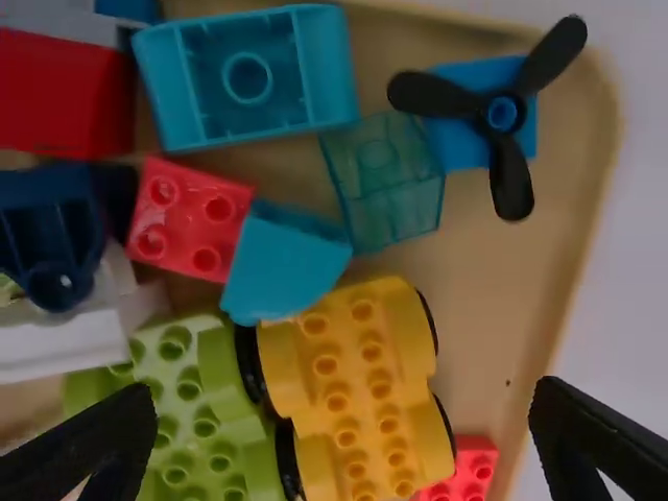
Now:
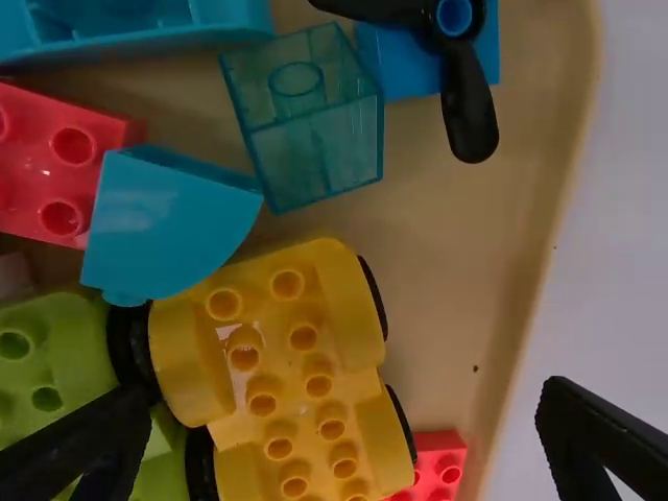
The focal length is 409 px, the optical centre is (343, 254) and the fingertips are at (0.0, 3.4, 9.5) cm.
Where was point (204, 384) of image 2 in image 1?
[296, 385]
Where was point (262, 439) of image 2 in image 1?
[333, 431]
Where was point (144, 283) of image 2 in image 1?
[263, 309]
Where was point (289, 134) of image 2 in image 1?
[374, 199]
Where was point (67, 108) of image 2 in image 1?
[217, 181]
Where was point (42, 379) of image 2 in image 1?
[184, 377]
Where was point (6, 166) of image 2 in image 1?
[173, 223]
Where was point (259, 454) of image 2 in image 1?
[330, 443]
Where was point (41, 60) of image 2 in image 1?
[203, 148]
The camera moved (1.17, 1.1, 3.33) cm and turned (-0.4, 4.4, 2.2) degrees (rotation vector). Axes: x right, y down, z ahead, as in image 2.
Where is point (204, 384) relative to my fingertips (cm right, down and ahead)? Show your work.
Match in image 1: (296, 385)
Lens distortion: small
Corrected for the turn = (296, 385) rotated by (0.4, -4.4, -2.2) degrees = (269, 386)
Shift in x = 269 − 204 = 65 px
Pixels from centre = 269 − 343 = -74 px
Depth = (focal length × move right − pixels from centre × move ahead) / shift = (409 × 1.17 − (-74) × 3.33) / 65 = (478.53 − (-246.42)) / 65 = 724.95 / 65 = 11.2 cm
Right of the camera = (x − centre x) × depth / focal length = (204 − 343) × 11.2 / 409 = -3.8 cm
Down from the camera = (y − centre y) × depth / focal length = (384 − 254) × 11.2 / 409 = 3.6 cm
From the fingertips = (right, down, depth) − fingertips = (-3.8, 3.6, 11.2) − (0.0, 3.4, 9.5) = (-3.8, 0.2, 1.7) cm
Between the fingers? maybe
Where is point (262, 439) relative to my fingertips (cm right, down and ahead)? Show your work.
Match in image 1: (333, 431)
Lens distortion: small
Corrected for the turn = (333, 431) rotated by (0.4, -4.4, -2.2) degrees = (308, 429)
Shift in x = 308 − 262 = 46 px
Pixels from centre = 308 − 343 = -35 px
Depth = (focal length × move right − pixels from centre × move ahead) / shift = (409 × 1.17 − (-35) × 3.33) / 46 = (478.53 − (-116.55)) / 46 = 595.08 / 46 = 12.9 cm
Right of the camera = (x − centre x) × depth / focal length = (262 − 343) × 12.9 / 409 = -2.6 cm
Down from the camera = (y − centre y) × depth / focal length = (439 − 254) × 12.9 / 409 = 5.8 cm
From the fingertips = (right, down, depth) − fingertips = (-2.6, 5.8, 12.9) − (0.0, 3.4, 9.5) = (-2.6, 2.4, 3.4) cm
Between the fingers? no
